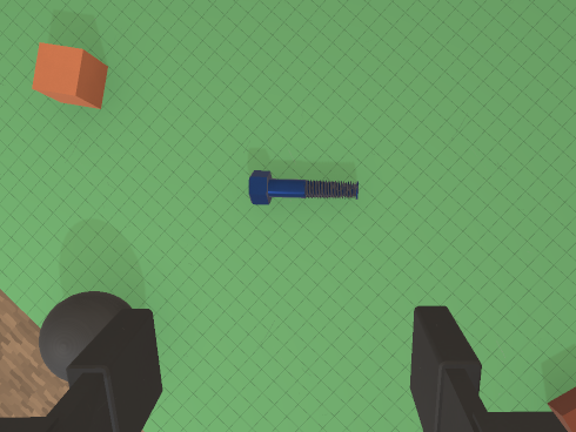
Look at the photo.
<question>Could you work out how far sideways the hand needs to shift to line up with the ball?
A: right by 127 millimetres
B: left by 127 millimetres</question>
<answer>B</answer>
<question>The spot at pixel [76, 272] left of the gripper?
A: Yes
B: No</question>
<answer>A</answer>
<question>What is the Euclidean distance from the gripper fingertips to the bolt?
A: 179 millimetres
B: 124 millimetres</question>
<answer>A</answer>
